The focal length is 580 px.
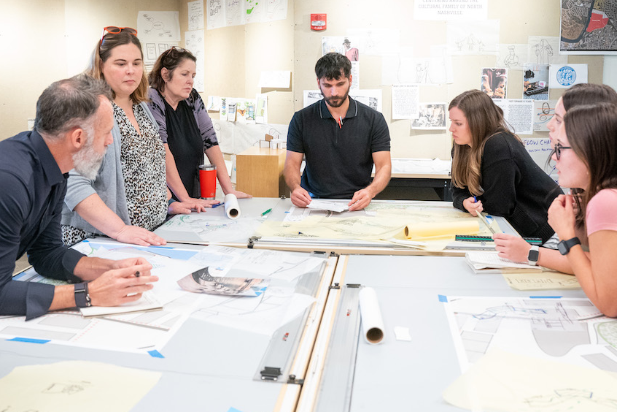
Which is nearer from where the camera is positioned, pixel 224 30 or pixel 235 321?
pixel 235 321

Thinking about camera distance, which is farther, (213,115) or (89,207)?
(213,115)

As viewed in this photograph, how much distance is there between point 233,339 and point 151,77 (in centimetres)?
210

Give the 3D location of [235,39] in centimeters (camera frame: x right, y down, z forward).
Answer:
(-68, -154, 536)

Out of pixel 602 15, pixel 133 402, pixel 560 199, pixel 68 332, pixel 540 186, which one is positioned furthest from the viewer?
pixel 602 15

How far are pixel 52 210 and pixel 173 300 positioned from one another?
1.66 ft

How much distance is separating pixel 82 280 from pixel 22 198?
0.34 meters

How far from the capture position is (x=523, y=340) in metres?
1.42

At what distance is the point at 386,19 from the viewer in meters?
4.87

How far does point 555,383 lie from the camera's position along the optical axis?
47.9 inches

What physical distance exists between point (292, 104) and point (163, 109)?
208 centimetres

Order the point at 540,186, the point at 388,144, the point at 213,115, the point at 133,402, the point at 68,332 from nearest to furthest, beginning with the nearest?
the point at 133,402
the point at 68,332
the point at 540,186
the point at 388,144
the point at 213,115

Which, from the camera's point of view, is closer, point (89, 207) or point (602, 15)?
point (89, 207)

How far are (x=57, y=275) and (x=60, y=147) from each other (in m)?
0.40

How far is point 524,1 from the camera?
15.7 feet

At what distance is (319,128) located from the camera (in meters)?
3.36

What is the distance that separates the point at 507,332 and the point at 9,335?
3.99ft

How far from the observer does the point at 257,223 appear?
8.44 feet

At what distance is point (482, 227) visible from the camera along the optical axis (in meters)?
2.51

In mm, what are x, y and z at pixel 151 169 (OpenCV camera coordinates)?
(-685, -161, 2511)

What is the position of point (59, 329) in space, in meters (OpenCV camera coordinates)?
(-0.62, 0.30, 1.43)

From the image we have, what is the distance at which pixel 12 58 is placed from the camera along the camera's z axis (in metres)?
5.25

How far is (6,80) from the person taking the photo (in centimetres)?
526
